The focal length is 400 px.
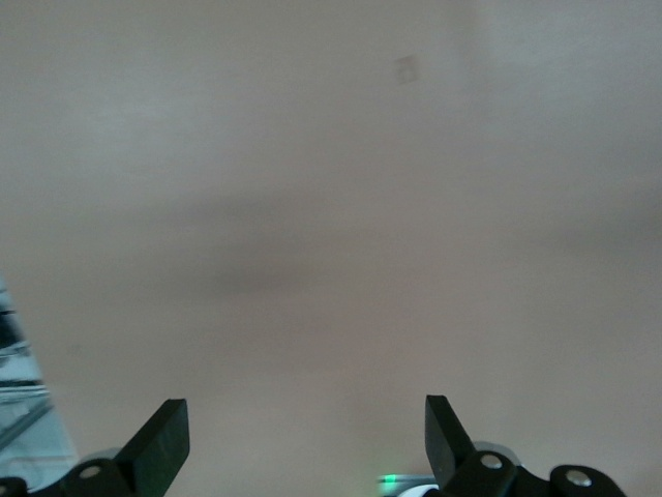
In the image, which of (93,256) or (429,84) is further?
(93,256)

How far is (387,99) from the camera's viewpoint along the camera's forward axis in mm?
500

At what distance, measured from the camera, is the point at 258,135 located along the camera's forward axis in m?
0.53

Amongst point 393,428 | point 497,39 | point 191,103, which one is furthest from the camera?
point 393,428

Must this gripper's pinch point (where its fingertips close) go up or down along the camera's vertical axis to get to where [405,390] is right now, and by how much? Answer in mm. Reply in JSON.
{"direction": "down", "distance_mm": 153}

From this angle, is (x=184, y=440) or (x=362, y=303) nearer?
(x=184, y=440)

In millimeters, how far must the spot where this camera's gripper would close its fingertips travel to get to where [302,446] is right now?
583

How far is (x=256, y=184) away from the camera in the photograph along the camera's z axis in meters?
0.55

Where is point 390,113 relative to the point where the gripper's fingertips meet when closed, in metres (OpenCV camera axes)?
(0.081, -0.238, 0.340)

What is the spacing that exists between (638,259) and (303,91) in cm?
49.3

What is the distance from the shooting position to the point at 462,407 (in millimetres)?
625

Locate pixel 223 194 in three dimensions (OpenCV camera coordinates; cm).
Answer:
(-15.4, -8.2, 55.8)

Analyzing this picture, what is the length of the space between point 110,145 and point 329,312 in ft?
1.27

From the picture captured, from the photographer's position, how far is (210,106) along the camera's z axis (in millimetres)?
523

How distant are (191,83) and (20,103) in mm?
249

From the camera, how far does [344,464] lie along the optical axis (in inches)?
26.89

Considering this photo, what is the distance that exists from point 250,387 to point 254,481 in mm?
201

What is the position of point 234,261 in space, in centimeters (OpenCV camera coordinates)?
(-14.6, 1.2, 58.7)

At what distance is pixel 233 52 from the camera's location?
501 millimetres

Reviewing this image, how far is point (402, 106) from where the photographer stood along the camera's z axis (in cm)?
50.0

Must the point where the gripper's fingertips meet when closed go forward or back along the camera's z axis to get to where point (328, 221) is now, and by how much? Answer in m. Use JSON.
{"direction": "forward", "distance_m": 0.390}

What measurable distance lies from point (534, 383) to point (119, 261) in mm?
655

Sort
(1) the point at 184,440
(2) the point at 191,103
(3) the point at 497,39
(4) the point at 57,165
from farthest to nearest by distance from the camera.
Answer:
1. (4) the point at 57,165
2. (2) the point at 191,103
3. (3) the point at 497,39
4. (1) the point at 184,440

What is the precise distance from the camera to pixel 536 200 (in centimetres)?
51.8

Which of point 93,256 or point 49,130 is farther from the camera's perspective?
point 93,256

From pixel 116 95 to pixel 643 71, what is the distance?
655 millimetres

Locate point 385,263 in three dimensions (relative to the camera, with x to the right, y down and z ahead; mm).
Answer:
(72, 15, 565)
